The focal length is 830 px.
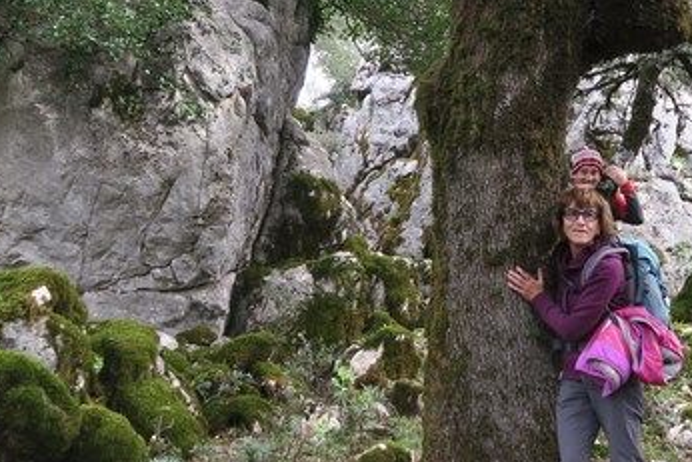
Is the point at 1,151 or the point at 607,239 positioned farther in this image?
the point at 1,151

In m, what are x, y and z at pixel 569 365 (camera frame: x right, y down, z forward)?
(1.36, 0.80, 5.02)

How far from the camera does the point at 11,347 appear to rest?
6.96m

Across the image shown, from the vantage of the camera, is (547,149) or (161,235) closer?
(547,149)

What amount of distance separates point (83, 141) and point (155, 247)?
1789 millimetres

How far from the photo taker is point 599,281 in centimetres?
483

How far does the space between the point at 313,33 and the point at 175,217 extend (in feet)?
16.9

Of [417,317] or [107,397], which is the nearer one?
[107,397]

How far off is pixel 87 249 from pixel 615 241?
344 inches

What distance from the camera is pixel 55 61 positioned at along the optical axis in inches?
463

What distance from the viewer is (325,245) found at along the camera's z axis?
574 inches

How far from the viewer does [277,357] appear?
10.9 meters

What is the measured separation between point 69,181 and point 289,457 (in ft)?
19.9

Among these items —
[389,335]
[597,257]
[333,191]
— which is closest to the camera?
[597,257]

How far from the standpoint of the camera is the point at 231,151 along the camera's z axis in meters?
12.7

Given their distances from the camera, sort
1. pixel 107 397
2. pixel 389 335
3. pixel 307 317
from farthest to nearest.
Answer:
pixel 307 317
pixel 389 335
pixel 107 397

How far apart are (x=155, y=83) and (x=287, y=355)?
4.30 metres

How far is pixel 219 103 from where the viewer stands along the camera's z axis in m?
12.6

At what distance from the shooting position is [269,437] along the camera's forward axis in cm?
829

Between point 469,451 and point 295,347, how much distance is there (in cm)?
646

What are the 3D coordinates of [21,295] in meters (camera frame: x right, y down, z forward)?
(-2.67, 0.50, 7.24)

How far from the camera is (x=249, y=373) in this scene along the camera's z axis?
10.0 meters

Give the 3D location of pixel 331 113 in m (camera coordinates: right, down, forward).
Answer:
(-0.45, -3.88, 26.81)
